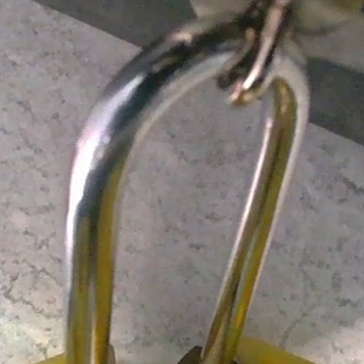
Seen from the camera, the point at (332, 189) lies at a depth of 0.10 m.
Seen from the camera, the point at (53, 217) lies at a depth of 0.10 m.
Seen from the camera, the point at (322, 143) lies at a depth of 0.10 m.
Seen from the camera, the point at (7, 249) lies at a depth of 0.10 m.
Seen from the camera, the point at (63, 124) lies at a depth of 0.10 m.
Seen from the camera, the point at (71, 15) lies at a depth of 0.09 m.
